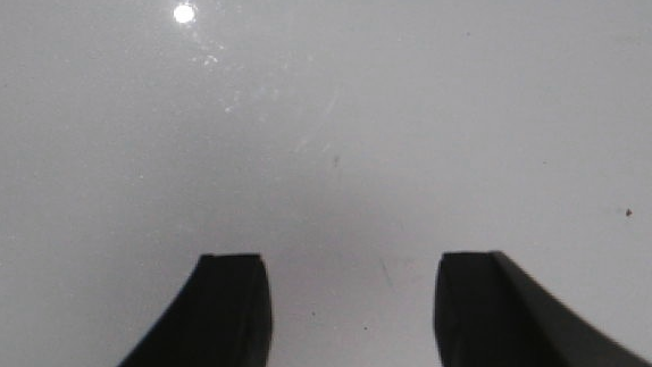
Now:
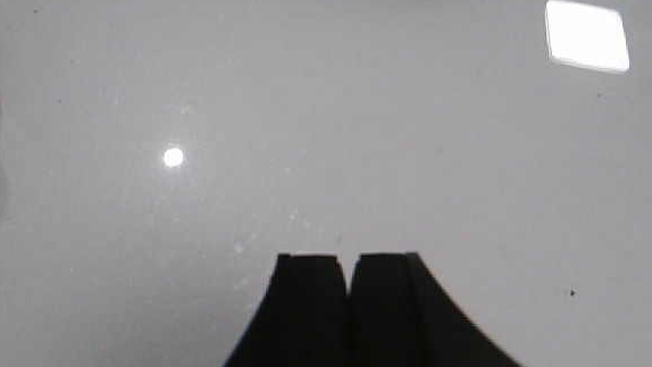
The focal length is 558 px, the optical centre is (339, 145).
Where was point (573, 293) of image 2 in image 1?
[629, 213]
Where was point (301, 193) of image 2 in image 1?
[286, 104]
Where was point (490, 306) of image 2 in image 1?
[523, 236]
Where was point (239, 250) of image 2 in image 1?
[211, 182]
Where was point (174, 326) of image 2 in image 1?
[137, 280]
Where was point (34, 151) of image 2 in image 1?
out of view
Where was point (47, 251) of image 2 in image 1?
out of view
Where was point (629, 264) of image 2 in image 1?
out of view
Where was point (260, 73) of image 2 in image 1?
out of view
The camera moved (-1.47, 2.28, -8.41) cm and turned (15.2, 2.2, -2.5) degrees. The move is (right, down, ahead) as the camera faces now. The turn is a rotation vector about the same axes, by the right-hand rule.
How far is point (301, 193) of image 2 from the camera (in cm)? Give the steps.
Match in image 1: (286, 104)
Lens distortion: small
Without the rotation = (286, 104) rotated by (-15.2, -2.2, 2.5) degrees = (262, 251)
Shift in y = 251 − 193 = 58 px
Pixels from centre = 251 − 145 = 106 px
Depth = (focal length × move down − pixels from centre × move ahead) / shift = (558 × 2.28 − 106 × (-8.41)) / 58 = (1272.24 − (-891.46)) / 58 = 2163.7 / 58 = 37.3 cm
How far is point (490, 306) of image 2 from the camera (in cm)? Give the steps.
Match in image 1: (523, 236)
Lens distortion: small
Without the rotation = (523, 236) rotated by (-15.2, -2.2, 2.5) degrees = (506, 405)
Shift in y = 405 − 306 = 99 px
Pixels from centre = 405 − 145 = 260 px
Depth = (focal length × move down − pixels from centre × move ahead) / shift = (558 × 2.28 − 260 × (-8.41)) / 99 = (1272.24 − (-2186.6)) / 99 = 3458.84 / 99 = 34.9 cm
